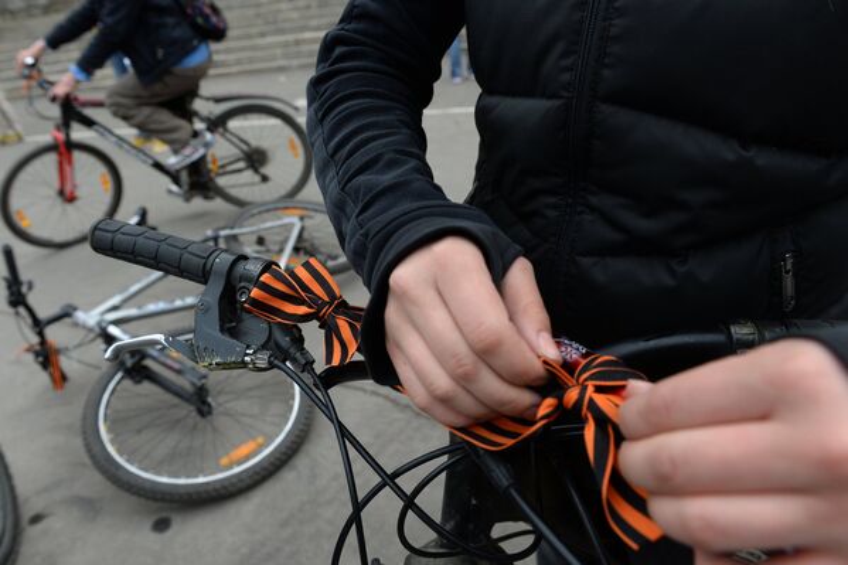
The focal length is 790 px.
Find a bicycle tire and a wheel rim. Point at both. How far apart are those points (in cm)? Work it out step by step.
Bicycle tire: pixel (179, 472), depth ≈ 215.3 cm
Wheel rim: pixel (194, 428), depth ≈ 227.7 cm
Offset across the image ≈ 9.7 cm
Depth offset = 227.7 − 215.3 = 12.4 cm
Straight-line distance = √(offset across the image² + depth offset²) = √(9.7² + 12.4²) = 15.7 cm
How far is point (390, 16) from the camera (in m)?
1.077
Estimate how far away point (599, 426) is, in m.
0.777
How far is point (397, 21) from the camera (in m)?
1.082
